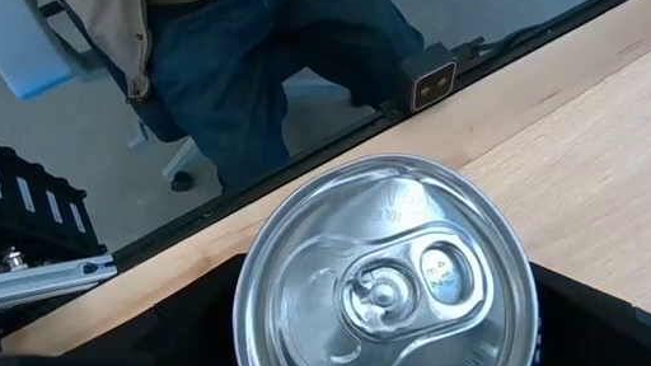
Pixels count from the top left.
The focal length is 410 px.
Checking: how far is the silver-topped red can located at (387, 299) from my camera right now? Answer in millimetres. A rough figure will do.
68 millimetres

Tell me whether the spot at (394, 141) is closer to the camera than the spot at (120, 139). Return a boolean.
True

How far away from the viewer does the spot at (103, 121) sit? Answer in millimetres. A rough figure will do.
1475 millimetres

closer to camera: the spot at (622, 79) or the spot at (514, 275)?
The spot at (514, 275)

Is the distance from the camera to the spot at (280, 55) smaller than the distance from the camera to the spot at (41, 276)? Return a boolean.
False

